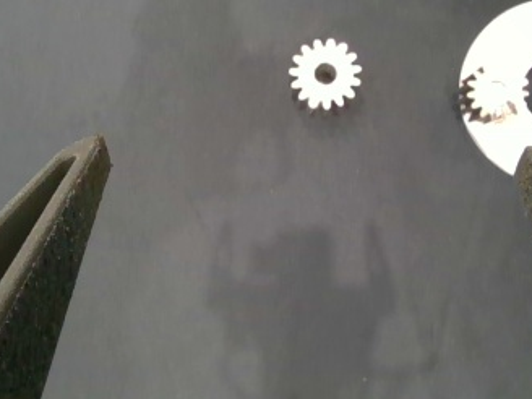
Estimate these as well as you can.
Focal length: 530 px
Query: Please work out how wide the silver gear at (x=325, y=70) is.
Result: ~47 mm
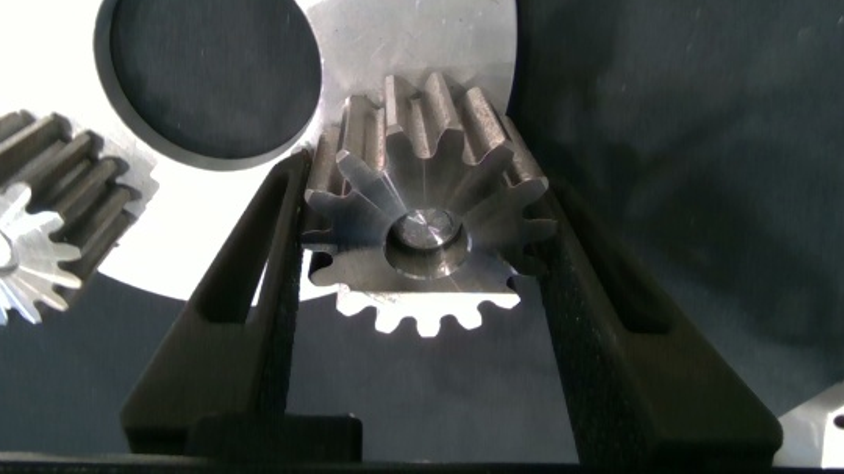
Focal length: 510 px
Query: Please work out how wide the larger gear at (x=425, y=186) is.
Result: ~49 mm
